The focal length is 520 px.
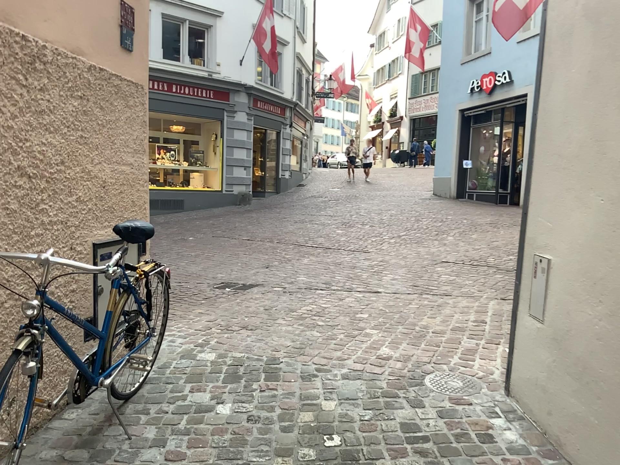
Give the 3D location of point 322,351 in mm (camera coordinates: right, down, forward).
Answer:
(111, 763, 3340)

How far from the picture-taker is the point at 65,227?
97.7 inches

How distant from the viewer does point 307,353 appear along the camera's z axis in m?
3.30

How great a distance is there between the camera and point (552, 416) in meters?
2.26

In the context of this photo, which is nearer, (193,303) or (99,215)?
(99,215)

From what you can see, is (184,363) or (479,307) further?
(479,307)

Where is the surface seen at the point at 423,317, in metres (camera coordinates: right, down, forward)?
(0.93, 0.66, 4.07)

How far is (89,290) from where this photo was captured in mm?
2664

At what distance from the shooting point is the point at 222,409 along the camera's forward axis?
8.35 feet

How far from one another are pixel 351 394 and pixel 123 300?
1248mm

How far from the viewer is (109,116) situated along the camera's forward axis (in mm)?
2855

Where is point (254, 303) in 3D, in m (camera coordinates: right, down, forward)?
(-0.44, 0.60, 4.47)

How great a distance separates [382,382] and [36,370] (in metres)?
1.76

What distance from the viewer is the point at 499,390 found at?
108 inches

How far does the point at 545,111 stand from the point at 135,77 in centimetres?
230

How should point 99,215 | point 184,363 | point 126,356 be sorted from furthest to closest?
point 184,363 → point 99,215 → point 126,356

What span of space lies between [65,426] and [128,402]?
0.32m

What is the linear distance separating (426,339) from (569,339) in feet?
4.80

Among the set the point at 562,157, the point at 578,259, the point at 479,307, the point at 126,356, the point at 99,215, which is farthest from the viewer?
the point at 479,307

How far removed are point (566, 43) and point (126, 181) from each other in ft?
7.98

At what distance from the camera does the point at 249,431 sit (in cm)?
235

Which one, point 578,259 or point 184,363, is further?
point 184,363

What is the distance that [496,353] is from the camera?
3.31 metres
